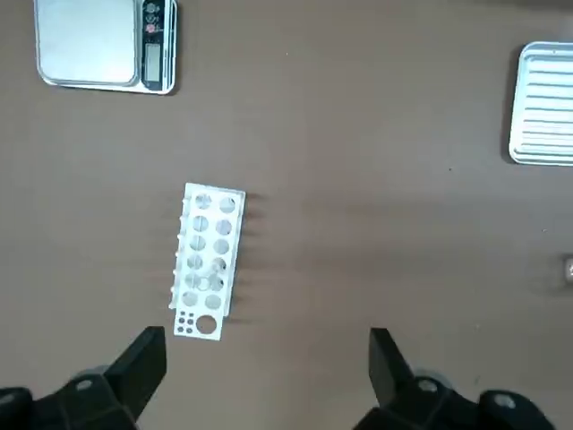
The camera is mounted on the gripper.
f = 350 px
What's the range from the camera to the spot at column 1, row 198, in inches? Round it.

Estimated at 22 in.

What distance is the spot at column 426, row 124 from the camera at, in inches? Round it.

The camera is 23 in from the spot at column 426, row 124.

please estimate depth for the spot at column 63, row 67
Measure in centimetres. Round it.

Looks like 52 cm.

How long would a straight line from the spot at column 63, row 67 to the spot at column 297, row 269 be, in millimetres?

Roughly 487 mm.

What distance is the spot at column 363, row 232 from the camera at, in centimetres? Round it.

It's 60 cm away.

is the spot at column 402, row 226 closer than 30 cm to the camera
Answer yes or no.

no

